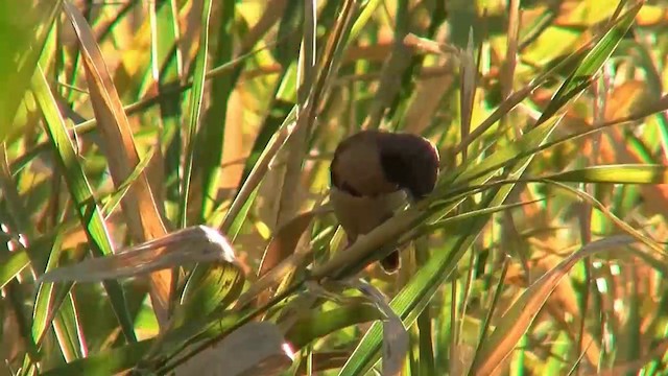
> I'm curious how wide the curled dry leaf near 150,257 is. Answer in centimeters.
1.3 centimeters
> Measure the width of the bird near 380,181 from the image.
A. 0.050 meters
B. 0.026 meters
A
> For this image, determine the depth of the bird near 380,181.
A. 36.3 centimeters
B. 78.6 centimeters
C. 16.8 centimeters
B
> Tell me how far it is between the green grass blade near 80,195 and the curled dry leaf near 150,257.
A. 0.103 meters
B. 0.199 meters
A
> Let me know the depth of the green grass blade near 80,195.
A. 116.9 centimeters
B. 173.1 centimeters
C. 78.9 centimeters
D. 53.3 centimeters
C
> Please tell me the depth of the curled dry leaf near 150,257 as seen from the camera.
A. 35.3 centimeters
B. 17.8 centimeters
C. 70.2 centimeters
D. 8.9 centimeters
C
